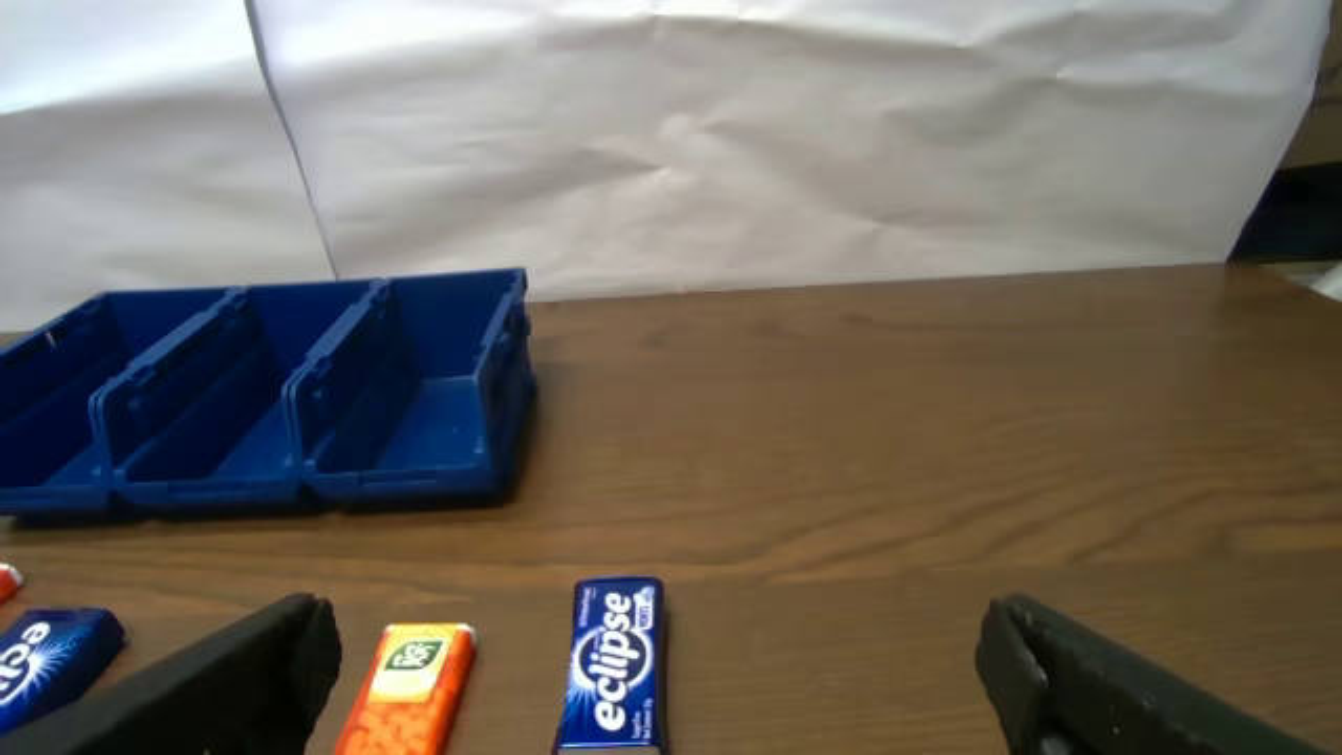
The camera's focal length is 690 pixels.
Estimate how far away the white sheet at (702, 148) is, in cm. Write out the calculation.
Real span ≈ 82.4 cm
Edge pixels: (298, 148), (1284, 148)
Apparent span = 1284 - 298 = 986 px
Depth = focal length * real span / apparent span = 690 * 82.4 / 986 = 57.7 cm
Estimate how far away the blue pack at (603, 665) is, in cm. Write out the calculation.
Real span ≈ 3.6 cm
Edge pixels: (569, 665), (663, 665)
Apparent span = 663 - 569 = 94 px
Depth = focal length * real span / apparent span = 690 * 3.6 / 94 = 26.4 cm
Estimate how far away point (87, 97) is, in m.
0.526
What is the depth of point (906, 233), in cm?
61.0
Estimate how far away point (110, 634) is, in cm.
30.1
